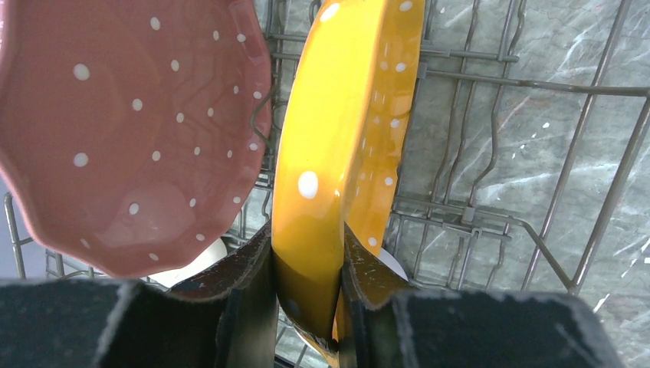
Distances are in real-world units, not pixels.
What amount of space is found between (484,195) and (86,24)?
0.893ft

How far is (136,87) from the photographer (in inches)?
7.00

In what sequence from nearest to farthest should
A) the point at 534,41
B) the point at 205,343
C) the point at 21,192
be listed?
the point at 205,343
the point at 21,192
the point at 534,41

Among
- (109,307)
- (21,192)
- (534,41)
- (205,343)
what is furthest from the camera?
(534,41)

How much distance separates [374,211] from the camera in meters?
0.223

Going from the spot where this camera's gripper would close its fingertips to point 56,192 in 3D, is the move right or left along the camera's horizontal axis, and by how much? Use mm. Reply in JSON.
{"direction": "left", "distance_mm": 113}

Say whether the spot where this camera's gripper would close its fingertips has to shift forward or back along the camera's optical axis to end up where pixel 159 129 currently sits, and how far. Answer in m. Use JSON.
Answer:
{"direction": "forward", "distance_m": 0.049}

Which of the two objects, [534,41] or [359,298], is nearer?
[359,298]

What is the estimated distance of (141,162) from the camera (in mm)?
192

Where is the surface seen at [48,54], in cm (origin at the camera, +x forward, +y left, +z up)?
(13.1, 11.1, 5.3)

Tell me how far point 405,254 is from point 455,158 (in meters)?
0.096

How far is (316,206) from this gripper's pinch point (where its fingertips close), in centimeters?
5.7

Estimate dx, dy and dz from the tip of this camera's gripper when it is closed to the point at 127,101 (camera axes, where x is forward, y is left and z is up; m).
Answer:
(0.026, 0.099, 0.063)

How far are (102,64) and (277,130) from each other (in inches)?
6.01

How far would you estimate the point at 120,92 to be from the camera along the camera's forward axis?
0.558 ft

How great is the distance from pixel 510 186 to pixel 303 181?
0.726 feet

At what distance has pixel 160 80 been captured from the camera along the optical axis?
19.2 cm

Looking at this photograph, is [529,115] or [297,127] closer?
[297,127]

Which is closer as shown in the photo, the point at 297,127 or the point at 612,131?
the point at 297,127

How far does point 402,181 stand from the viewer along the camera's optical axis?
27.7 cm

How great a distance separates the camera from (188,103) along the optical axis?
21.6 cm

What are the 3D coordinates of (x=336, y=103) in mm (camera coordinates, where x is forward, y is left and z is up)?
(92, -4, 23)

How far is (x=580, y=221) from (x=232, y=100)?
0.927ft

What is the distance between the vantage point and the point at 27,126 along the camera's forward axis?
13.0 centimetres

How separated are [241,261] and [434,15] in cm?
22.7

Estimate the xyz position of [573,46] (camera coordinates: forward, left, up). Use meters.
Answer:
(0.220, -0.168, 0.094)

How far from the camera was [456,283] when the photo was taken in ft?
0.949
